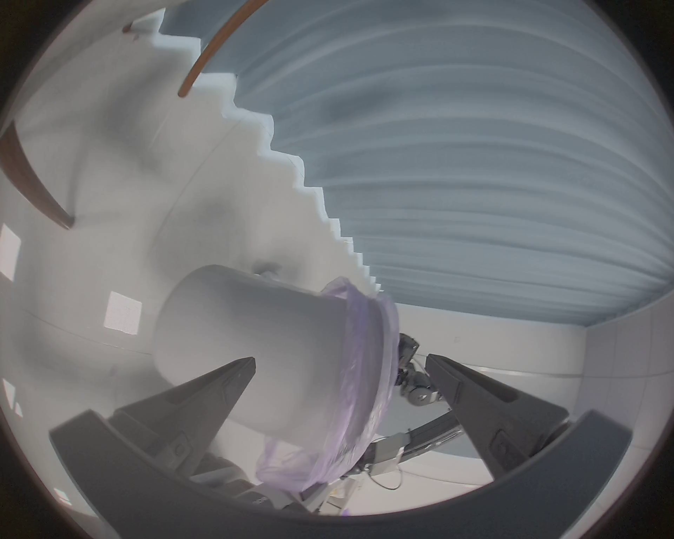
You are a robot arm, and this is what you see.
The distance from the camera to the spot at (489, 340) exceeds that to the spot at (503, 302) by 45.2 centimeters.
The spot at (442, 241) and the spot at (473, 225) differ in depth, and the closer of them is the spot at (473, 225).
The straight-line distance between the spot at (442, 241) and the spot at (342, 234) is 54.9 centimeters.
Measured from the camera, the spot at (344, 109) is 39.6 centimeters away.
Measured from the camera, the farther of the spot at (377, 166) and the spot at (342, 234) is the spot at (342, 234).
